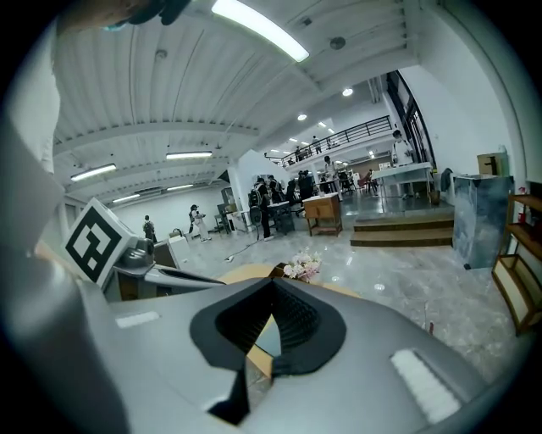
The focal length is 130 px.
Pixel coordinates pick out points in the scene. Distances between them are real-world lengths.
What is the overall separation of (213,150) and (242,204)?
1.960m

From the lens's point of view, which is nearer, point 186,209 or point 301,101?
point 301,101

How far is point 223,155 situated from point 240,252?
323.1 centimetres

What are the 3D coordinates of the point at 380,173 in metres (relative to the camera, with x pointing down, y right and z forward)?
(-0.796, 2.035, 1.949)

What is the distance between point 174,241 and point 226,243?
1401 millimetres

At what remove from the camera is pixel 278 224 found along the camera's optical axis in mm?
3456

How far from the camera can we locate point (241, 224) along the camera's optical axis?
13.865 ft

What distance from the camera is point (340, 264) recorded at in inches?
53.63

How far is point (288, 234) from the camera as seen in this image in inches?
117.27

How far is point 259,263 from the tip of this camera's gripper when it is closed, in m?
1.982

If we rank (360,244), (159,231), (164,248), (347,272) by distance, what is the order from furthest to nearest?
(159,231), (360,244), (164,248), (347,272)

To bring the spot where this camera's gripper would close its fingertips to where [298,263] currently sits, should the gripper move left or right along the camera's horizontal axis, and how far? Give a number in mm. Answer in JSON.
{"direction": "right", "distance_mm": 118}

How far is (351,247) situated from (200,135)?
3.706m

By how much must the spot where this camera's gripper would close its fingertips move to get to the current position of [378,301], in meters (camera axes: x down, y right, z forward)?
(0.614, 0.816, 0.604)

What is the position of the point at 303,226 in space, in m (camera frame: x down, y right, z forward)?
(0.274, 0.713, 2.977)

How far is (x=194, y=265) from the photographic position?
7.865 ft

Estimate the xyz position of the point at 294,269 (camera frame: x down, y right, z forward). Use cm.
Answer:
(23.3, 8.8, 51.6)

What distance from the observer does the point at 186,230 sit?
4496 millimetres

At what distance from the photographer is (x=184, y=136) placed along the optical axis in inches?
87.82

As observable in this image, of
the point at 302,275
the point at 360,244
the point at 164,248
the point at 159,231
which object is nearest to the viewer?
the point at 302,275

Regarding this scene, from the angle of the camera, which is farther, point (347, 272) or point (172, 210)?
point (172, 210)

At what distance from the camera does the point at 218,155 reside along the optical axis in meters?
3.790

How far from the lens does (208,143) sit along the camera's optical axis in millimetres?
2912

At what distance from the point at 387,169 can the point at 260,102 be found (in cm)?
269.5

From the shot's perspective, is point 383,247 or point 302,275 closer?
point 302,275

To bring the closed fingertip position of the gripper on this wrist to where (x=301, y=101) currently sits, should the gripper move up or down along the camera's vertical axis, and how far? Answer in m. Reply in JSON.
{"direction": "up", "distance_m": 2.232}

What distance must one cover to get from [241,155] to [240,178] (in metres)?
0.792
